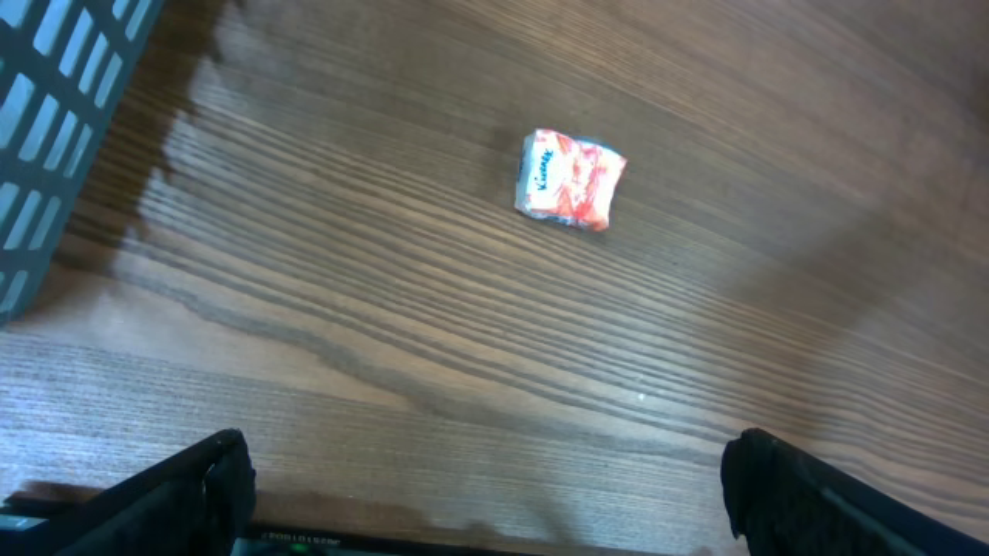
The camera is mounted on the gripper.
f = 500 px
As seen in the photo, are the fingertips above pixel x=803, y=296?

no

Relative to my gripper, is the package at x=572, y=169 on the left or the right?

right

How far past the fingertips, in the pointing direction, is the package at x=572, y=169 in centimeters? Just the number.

26.2

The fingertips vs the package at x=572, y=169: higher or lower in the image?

lower

